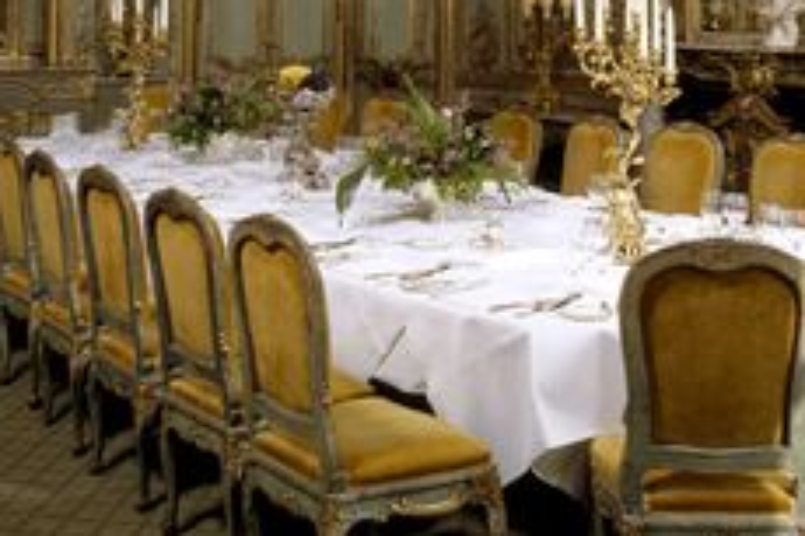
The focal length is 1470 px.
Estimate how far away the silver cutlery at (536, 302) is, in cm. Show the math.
Edges: (488, 311), (582, 297)
Real size: about 19.9 cm
Size in pixels = sqrt((582 - 488)^2 + (311 - 297)^2) = 95 px
Depth = focal length * real size / size in pixels = 1470 * 19.9 / 95 = 307.9 cm
